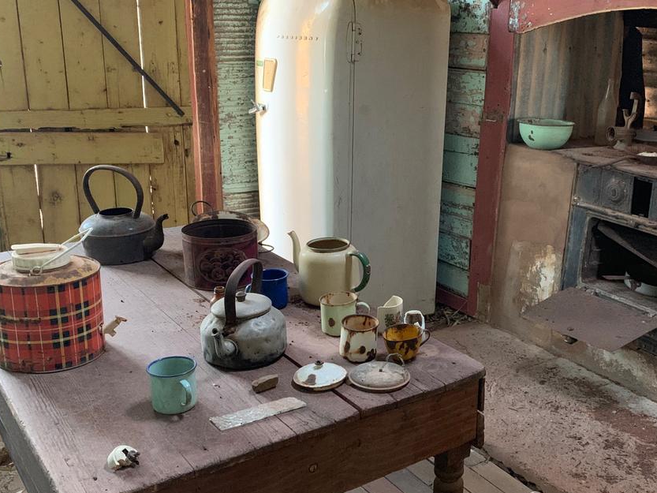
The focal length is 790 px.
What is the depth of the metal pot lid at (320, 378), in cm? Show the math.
Endpoints: (292, 376), (347, 376)
Physical size ≈ 13.6 cm
Size in pixels = 347 - 292 = 55 px
Depth = focal length * physical size / size in pixels = 790 * 13.6 / 55 = 195.3 cm
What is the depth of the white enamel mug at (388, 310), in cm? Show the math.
Endpoints: (399, 296), (382, 330)
Physical size ≈ 10.6 cm
Size in pixels = sqrt((399 - 382)^2 + (330 - 296)^2) = 38 px
Depth = focal length * physical size / size in pixels = 790 * 10.6 / 38 = 220.4 cm
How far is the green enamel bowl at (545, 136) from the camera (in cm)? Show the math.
Endpoints: (518, 129), (572, 131)
Physical size ≈ 28.2 cm
Size in pixels = sqrt((572 - 518)^2 + (131 - 129)^2) = 54 px
Depth = focal length * physical size / size in pixels = 790 * 28.2 / 54 = 412.6 cm
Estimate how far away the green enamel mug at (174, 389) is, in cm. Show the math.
Endpoints: (171, 355), (171, 415)
Physical size ≈ 13.5 cm
Size in pixels = 415 - 355 = 60 px
Depth = focal length * physical size / size in pixels = 790 * 13.5 / 60 = 177.8 cm
